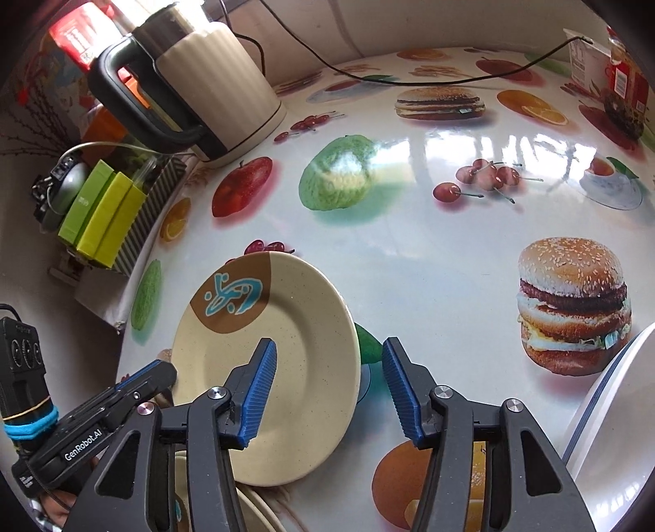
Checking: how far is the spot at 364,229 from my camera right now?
161 millimeters

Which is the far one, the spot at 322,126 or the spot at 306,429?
the spot at 322,126

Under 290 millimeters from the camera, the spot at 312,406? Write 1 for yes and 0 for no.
1

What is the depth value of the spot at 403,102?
206 millimeters

